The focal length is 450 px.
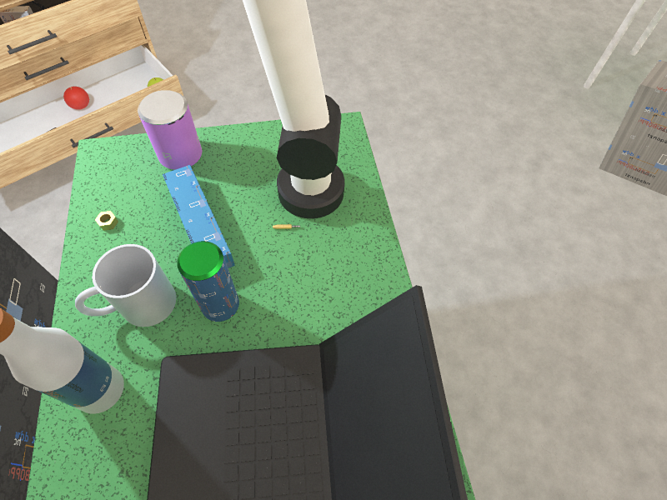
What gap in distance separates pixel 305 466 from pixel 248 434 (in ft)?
0.255

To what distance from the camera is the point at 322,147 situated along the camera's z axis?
58.4 centimetres

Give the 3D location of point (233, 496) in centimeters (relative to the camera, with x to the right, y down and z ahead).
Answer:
(-11.2, 27.6, 50.3)

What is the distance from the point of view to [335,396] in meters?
0.541

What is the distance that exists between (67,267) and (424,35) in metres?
1.986

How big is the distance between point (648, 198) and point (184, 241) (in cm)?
171.4

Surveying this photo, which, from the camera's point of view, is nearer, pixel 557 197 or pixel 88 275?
pixel 88 275

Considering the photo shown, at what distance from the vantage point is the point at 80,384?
479 mm

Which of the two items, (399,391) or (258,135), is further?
(258,135)

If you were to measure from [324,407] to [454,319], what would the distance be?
3.028ft

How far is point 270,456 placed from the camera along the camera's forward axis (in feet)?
1.723

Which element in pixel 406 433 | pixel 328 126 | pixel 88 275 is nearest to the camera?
pixel 406 433

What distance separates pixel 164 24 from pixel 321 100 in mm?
1940

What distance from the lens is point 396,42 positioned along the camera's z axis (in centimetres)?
209.4

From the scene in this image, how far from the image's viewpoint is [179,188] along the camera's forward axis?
69.1 cm

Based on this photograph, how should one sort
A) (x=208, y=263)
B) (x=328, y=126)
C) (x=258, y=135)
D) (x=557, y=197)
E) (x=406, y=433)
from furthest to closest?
(x=557, y=197) > (x=258, y=135) > (x=328, y=126) > (x=208, y=263) > (x=406, y=433)

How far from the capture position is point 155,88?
5.026ft

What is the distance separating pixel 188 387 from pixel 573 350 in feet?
3.967

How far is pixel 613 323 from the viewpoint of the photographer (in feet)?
4.601

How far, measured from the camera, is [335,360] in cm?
55.7

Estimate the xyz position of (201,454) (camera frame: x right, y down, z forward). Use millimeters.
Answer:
(-155, 240, 524)

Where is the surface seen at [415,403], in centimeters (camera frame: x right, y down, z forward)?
(7.9, 14.8, 43.1)
